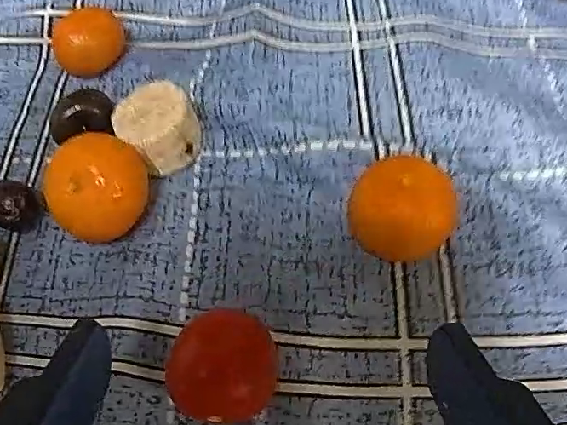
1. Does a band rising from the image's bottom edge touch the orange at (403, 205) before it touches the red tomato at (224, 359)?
no
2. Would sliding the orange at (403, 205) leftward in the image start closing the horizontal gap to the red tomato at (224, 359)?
yes
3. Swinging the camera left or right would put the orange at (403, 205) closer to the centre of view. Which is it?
right
